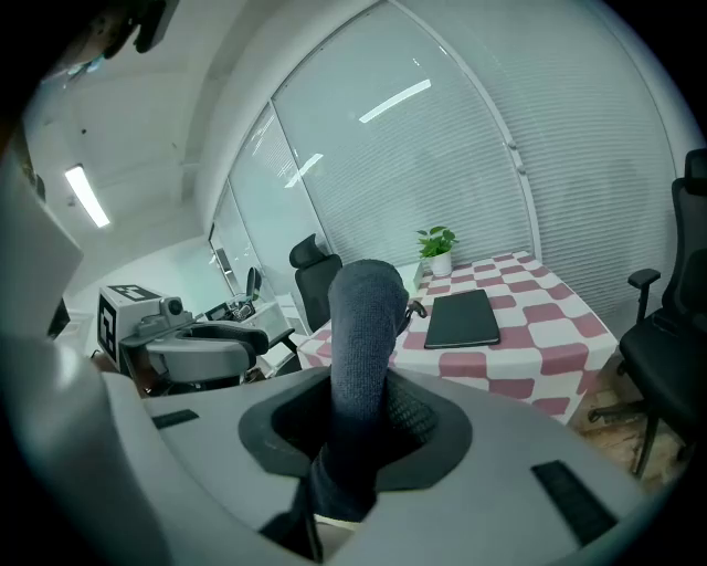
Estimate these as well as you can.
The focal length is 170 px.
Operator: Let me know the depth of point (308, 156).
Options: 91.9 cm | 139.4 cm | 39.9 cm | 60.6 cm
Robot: 91.9 cm
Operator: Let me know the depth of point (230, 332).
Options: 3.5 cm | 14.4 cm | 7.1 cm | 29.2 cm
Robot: 14.4 cm
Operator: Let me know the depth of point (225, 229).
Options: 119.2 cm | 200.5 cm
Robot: 200.5 cm
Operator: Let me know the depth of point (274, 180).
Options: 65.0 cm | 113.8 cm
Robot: 113.8 cm
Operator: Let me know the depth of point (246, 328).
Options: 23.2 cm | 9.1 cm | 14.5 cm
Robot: 14.5 cm
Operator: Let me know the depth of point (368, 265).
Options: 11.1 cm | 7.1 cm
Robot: 11.1 cm
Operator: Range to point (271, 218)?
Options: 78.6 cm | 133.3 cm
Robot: 133.3 cm
